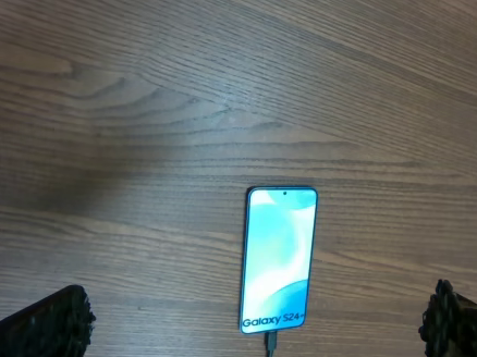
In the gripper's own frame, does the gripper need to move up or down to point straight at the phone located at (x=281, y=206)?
down
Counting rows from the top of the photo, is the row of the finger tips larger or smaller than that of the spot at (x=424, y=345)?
smaller
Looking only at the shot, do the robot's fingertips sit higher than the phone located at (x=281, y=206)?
no
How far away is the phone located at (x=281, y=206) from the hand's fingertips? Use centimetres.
26.2 cm
